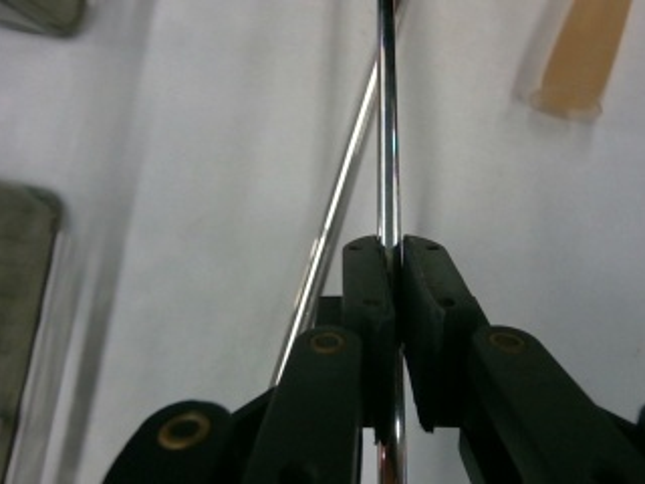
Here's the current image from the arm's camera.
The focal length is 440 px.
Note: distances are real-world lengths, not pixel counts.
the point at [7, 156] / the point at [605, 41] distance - 20.6 centimeters.
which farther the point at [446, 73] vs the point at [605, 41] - The point at [446, 73].
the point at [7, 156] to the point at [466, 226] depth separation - 2.7 centimeters.
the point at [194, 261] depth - 15.7 centimeters.
